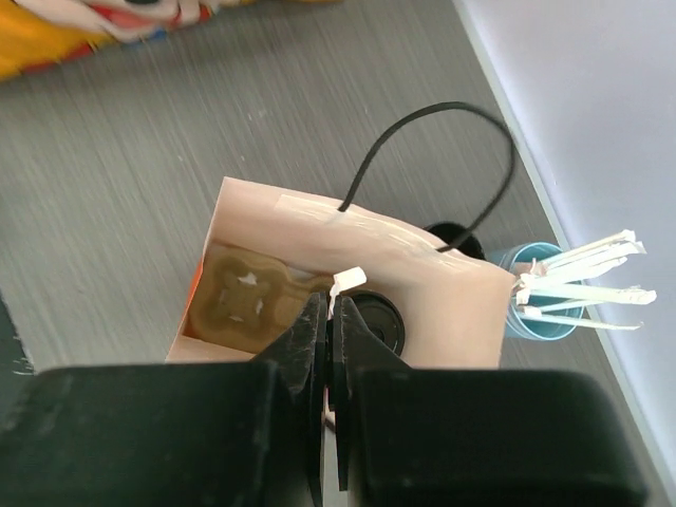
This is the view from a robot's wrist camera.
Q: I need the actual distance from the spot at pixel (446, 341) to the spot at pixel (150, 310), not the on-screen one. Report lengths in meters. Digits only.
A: 0.322
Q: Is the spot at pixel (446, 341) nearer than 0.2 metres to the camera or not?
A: No
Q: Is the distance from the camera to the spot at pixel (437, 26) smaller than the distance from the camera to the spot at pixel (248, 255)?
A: No
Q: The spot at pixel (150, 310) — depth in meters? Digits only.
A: 0.460
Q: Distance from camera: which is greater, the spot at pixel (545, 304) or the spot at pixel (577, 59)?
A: spot at pixel (577, 59)
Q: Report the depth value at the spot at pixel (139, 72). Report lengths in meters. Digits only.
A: 0.491
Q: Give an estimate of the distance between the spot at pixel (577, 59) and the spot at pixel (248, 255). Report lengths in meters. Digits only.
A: 0.515
